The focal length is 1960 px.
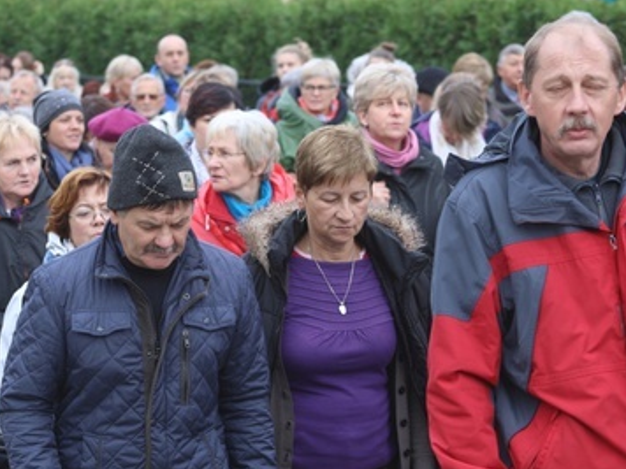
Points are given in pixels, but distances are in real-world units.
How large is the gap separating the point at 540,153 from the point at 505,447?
0.70 m

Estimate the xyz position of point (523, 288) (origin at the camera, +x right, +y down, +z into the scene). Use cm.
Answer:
(48, 12, 454)

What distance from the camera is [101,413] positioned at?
5239 millimetres

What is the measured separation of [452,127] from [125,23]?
70.4 feet

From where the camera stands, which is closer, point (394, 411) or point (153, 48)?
point (394, 411)

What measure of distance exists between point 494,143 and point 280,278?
3.61ft

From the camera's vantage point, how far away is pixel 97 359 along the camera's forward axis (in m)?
5.22

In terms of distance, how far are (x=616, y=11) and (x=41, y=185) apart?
44.6 ft

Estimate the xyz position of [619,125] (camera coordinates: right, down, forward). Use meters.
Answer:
(0.74, -0.26, 4.77)

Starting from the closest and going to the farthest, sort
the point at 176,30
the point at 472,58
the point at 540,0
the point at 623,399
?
the point at 623,399
the point at 472,58
the point at 540,0
the point at 176,30

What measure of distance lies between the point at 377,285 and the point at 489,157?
43.3 inches

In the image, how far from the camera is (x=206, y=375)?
5332 millimetres

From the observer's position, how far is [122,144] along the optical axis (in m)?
5.41

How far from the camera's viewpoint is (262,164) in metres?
7.20

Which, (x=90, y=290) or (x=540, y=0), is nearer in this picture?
(x=90, y=290)

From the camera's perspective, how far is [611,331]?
14.8ft

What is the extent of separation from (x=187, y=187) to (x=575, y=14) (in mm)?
1199

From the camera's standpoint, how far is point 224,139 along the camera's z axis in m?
7.13

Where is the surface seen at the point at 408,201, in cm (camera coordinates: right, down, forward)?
(37, -13, 769)

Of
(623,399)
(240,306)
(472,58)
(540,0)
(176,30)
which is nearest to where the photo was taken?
(623,399)

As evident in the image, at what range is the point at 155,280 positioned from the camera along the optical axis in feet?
17.7

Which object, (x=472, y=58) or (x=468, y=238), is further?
(x=472, y=58)

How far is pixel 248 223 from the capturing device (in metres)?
5.85
